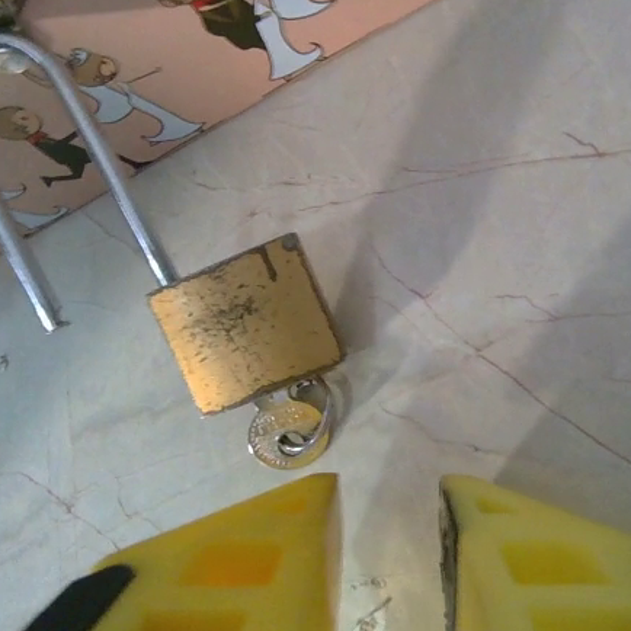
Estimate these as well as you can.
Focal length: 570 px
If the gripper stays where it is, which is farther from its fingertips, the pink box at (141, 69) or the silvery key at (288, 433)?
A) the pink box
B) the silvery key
A
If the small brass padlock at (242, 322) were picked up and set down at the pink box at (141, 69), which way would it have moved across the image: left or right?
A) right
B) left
B
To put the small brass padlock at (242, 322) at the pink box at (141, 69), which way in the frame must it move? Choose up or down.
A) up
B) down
A
